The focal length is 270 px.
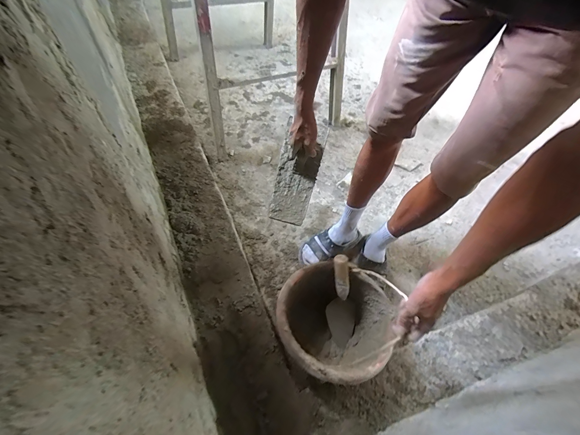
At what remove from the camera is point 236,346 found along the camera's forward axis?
0.711m

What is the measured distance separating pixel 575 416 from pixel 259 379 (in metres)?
0.569

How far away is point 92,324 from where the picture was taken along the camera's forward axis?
0.266 meters

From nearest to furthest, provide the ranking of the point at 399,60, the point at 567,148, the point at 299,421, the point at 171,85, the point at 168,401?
1. the point at 567,148
2. the point at 168,401
3. the point at 399,60
4. the point at 299,421
5. the point at 171,85

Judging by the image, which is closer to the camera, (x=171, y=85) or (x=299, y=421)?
(x=299, y=421)

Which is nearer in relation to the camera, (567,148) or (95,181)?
(567,148)

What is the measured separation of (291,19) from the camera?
6.183ft

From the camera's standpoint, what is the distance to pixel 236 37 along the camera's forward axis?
1.730 metres

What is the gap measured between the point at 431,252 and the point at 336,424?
0.657 metres

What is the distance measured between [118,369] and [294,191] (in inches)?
18.67

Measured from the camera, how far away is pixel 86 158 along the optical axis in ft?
1.316

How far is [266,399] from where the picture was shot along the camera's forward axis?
2.139ft

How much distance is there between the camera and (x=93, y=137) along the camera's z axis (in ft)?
1.533

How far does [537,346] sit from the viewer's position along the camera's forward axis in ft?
2.519

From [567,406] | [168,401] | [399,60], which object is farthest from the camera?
[399,60]

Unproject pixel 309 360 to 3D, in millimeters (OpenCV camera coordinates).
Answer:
(45, 323, 617)

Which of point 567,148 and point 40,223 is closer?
point 40,223

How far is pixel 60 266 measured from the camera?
248 millimetres

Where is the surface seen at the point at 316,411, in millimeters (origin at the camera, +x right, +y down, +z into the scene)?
(62, 460, 648)

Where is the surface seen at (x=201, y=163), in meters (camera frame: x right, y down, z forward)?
(-0.331, -0.200, 1.017)

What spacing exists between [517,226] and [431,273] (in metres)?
0.171

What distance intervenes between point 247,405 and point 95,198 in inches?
22.07

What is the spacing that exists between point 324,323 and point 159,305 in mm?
564
